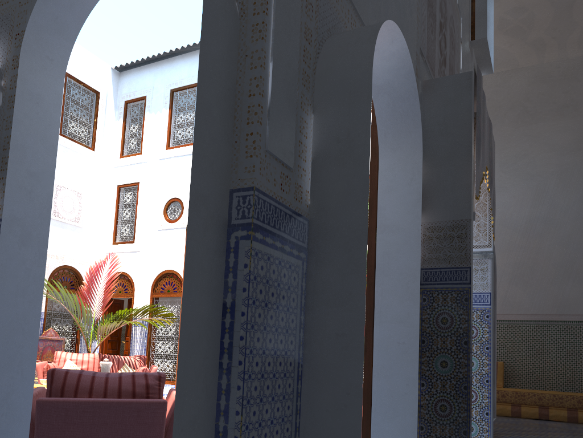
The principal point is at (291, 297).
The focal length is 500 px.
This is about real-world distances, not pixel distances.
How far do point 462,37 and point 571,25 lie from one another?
3633mm

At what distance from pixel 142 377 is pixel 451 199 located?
1.89 m

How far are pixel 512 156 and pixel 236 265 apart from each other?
7.50 metres

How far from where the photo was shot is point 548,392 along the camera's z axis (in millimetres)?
6476

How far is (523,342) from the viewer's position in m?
7.16

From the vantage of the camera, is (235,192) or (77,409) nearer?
(235,192)

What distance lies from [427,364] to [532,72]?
6779mm

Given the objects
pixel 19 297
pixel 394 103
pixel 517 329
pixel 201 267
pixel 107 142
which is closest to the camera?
pixel 201 267

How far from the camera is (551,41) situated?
696 cm

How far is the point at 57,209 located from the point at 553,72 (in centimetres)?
755

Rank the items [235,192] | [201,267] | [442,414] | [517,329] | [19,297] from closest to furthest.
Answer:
[201,267]
[235,192]
[19,297]
[442,414]
[517,329]

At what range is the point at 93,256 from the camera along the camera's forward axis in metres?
7.77

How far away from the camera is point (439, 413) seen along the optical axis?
2.63 m

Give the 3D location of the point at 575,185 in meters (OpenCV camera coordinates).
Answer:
(4.03, -1.60, 7.09)

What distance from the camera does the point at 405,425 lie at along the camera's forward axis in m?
1.90

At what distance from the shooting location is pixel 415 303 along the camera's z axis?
1.93 meters

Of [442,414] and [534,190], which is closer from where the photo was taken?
[442,414]

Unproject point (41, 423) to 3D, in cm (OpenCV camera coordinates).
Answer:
(-114, 57, 227)

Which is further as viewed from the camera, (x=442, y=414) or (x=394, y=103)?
(x=442, y=414)

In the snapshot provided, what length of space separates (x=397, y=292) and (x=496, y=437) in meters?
3.44

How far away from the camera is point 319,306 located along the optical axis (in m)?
1.41

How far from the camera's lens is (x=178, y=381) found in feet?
3.43

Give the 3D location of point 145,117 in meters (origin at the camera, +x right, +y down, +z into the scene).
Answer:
(-2.31, -2.84, 7.88)
